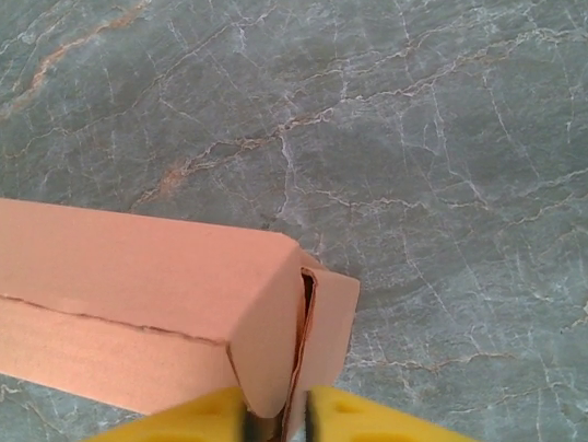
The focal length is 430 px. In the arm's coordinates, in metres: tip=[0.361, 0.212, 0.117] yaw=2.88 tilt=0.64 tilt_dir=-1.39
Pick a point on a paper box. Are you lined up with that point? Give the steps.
Paper box: pixel (140, 313)
Spot straight below the gripper: (279, 404)
Offset right in the picture ≈ -0.021 m
Offset up in the picture ≈ 0.020 m
Picture right, in the arm's axes = (cos(yaw), sin(yaw)) = (cos(2.88), sin(2.88)) = (-0.966, 0.259)
Picture up, in the arm's axes = (-sin(yaw), cos(yaw)) = (-0.259, -0.966)
Move = offset right * picture right + offset up * picture up = -0.021 * (-0.966, 0.259) + 0.020 * (-0.259, -0.966) = (0.015, -0.025) m
Target = tip + move = (0.361, 0.212) + (0.015, -0.025) = (0.376, 0.187) m
Length of the move = sqrt(0.015^2 + (-0.025)^2) = 0.029 m
Lined up (within 0.02 m)? 0.029 >= 0.02, so no
